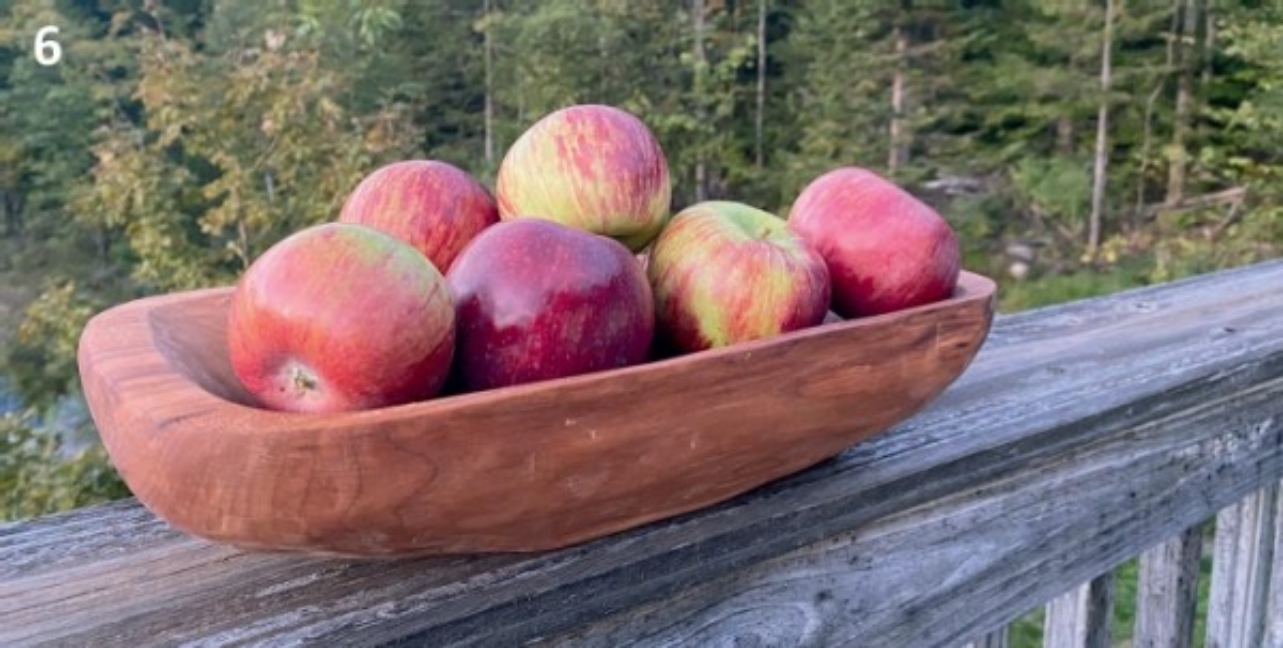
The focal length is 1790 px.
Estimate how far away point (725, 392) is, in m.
0.718
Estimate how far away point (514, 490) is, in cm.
67.0
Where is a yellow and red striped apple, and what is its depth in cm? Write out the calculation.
Pixel: (341, 321)
Opposite edges: (227, 326), (454, 319)
Span in the image = √((454 − 227)² + (326 − 319)²) = 227 px
True span ≈ 8.6 cm
Distance from the camera = focal length × true span ÷ span in the image = 1790 × 8.6 ÷ 227 = 67.8 cm
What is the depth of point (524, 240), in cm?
72.6
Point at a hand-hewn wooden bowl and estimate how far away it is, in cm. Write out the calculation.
Pixel: (497, 435)
Opposite edges: (112, 454), (971, 358)
Span in the image = √((971 − 112)² + (454 − 358)²) = 864 px
True span ≈ 32.7 cm
Distance from the camera = focal length × true span ÷ span in the image = 1790 × 32.7 ÷ 864 = 67.7 cm
